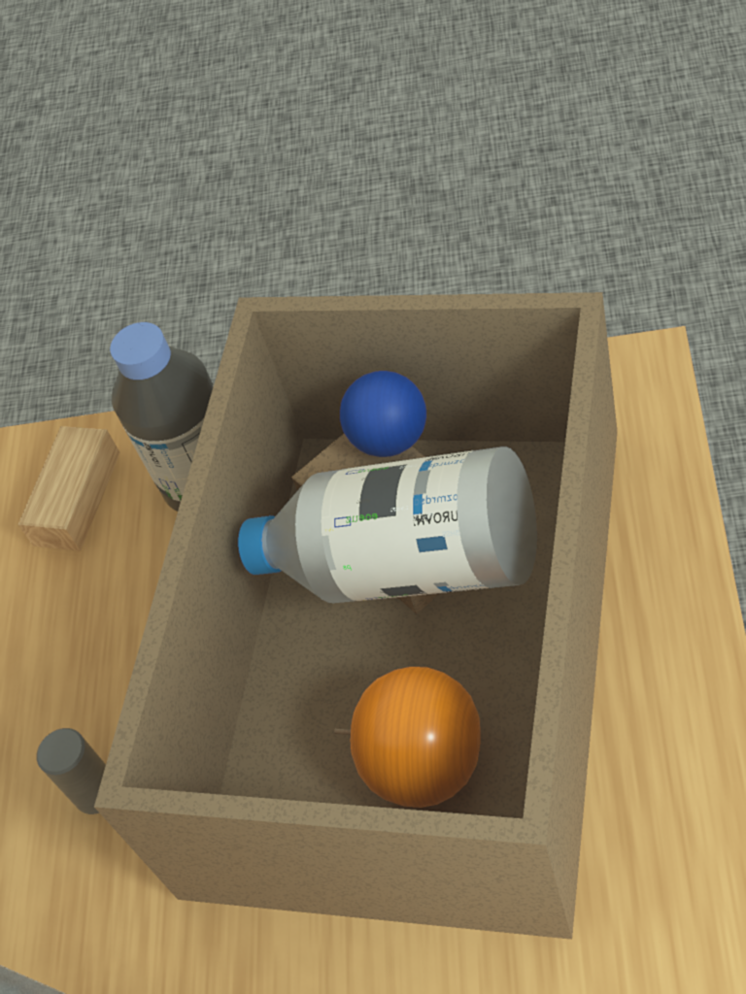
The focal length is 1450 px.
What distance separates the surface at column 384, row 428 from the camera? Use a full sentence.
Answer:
The z-distance from the camera to the surface at column 384, row 428 is 0.769 metres.
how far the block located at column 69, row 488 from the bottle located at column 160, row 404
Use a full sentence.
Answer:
A straight line from the block located at column 69, row 488 to the bottle located at column 160, row 404 would be 0.109 metres long.
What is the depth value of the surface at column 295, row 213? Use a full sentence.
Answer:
The estimated depth of the surface at column 295, row 213 from the camera is 2.069 metres.
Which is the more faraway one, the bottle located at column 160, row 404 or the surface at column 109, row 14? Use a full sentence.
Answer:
When the bottle located at column 160, row 404 and the surface at column 109, row 14 are compared by camera distance, the farther is the surface at column 109, row 14.
